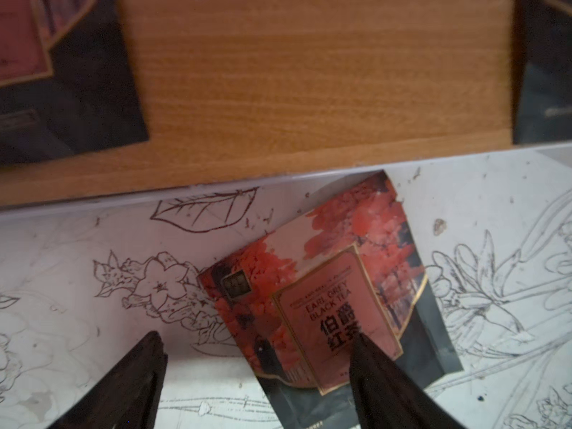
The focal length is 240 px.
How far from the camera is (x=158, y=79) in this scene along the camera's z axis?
0.06m

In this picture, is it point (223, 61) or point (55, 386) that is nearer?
point (223, 61)

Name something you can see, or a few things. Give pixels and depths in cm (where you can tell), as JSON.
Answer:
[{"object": "flat black tea bag", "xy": [335, 260], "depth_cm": 9.4}, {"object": "white wire-and-wood shelf", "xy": [298, 93]}]

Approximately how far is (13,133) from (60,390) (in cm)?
9.5

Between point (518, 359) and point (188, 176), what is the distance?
0.501 feet

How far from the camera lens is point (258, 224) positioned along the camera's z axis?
0.09m

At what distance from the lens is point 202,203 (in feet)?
0.28

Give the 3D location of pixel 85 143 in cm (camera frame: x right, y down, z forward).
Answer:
(-5.8, -1.9, 6.3)

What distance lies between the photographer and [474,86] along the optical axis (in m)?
0.08

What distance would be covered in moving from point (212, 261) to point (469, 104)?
0.10 meters

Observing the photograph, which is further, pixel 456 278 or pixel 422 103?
pixel 456 278

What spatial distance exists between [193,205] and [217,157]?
0.02 meters

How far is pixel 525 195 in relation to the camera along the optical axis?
0.10m

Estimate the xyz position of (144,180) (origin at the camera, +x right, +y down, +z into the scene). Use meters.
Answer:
(-0.043, -0.010, 0.068)

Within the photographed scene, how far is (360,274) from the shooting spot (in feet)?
0.32

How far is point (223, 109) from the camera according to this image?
0.07 meters

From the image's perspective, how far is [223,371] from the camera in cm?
9.7

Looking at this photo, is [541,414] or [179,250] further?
[541,414]
